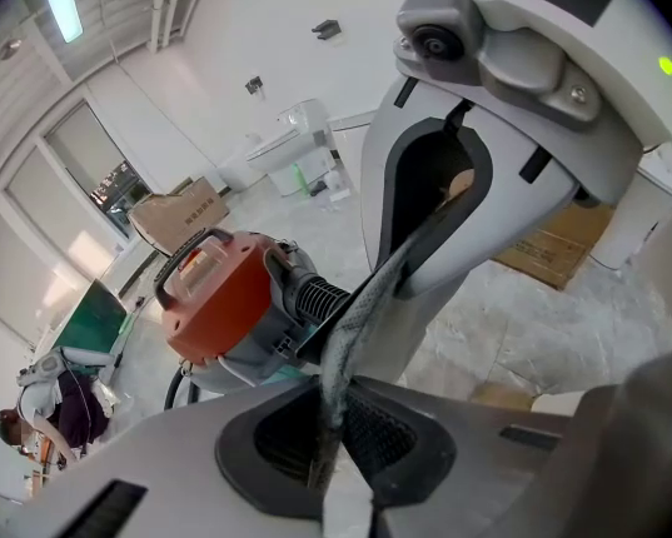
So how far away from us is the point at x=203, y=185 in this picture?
It's roughly 157.9 cm from the lens.
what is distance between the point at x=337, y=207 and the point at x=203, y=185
It's about 147.0 cm.
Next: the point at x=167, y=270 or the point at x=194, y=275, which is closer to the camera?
The nearer one is the point at x=167, y=270.
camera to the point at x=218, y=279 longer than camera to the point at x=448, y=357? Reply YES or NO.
NO
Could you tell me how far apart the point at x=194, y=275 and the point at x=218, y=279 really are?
That's roughly 8.0 cm.
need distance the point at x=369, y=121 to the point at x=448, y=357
approx 74.5 cm
